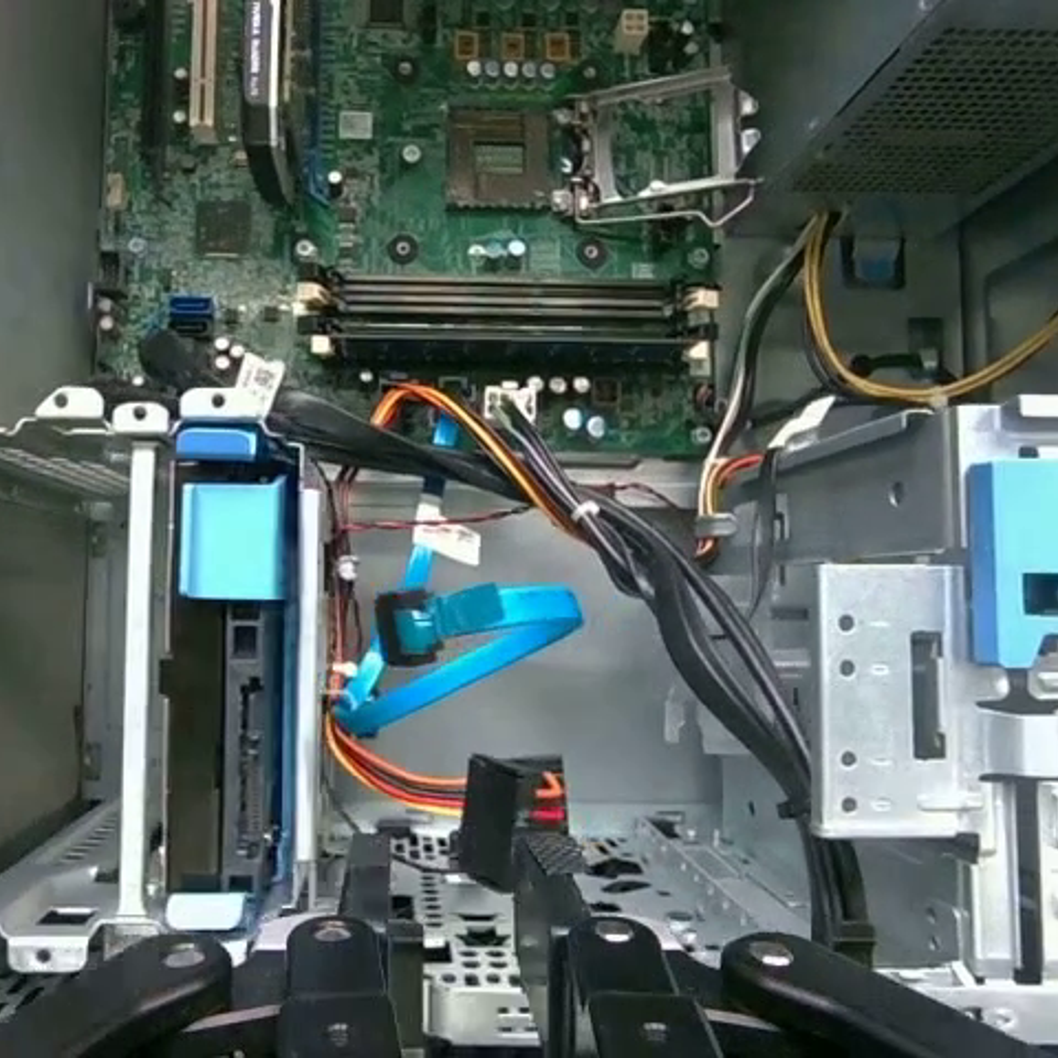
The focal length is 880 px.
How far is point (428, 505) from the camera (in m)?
0.294
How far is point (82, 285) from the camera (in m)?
0.324
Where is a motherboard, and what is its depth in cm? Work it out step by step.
Position in the image: (349, 186)
Edge pixels: (102, 231), (710, 231)
Size in the image = 710 − 102 = 608 px
Actual size ≈ 24.1 cm
Depth = focal length × actual size / size in the image = 880 × 24.1 / 608 = 34.9 cm
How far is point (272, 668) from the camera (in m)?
0.206
